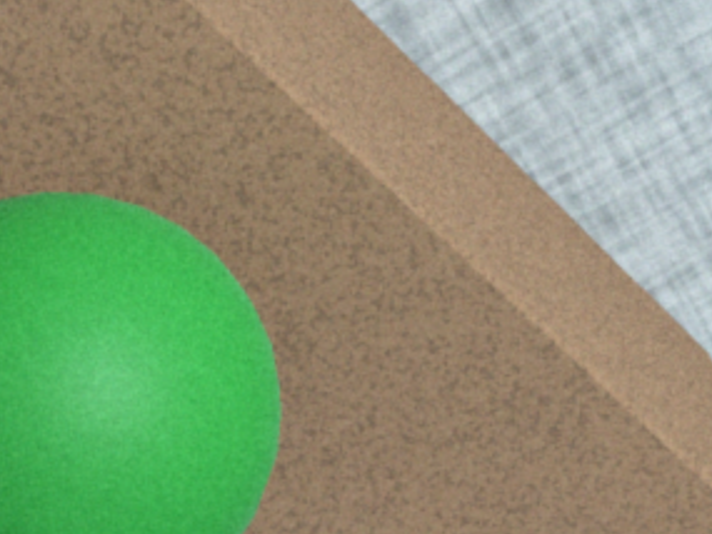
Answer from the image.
(1) What's the depth to the ball at (58, 410)? Roughly is fine.
Solution: 118 mm.
(2) the depth at point (405, 467)? Roughly is fine.
Solution: 174 mm.
(3) how far point (73, 293) from the ball at (58, 410)
Roughly is fine.
Solution: 11 mm.
(4) Does point (73, 293) appear deeper in the image than point (203, 238)? Answer yes or no.
Solution: No.
(5) Give me the range from the camera to point (378, 378). Roughly is fine.
Solution: 168 mm.
(6) So how far is point (203, 238) from point (173, 3)? Roughly is fine.
Solution: 27 mm.
